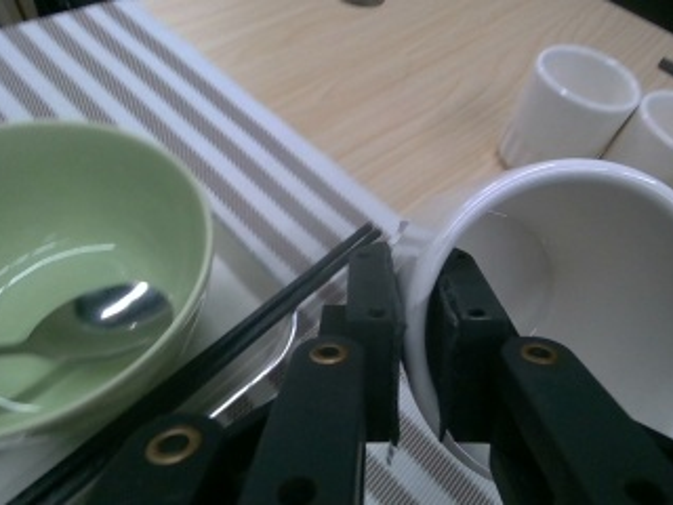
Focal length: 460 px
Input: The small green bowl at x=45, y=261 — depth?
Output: Estimated at 8.2 inches.
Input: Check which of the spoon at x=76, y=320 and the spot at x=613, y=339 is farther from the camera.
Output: That would be the spoon at x=76, y=320.
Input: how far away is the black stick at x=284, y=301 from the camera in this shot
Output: That's 7.9 inches.
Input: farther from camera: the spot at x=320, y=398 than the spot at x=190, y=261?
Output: no
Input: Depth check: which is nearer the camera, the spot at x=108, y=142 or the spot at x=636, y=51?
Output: The spot at x=108, y=142 is closer.
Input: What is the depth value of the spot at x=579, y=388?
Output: I'd say 2.4 inches.
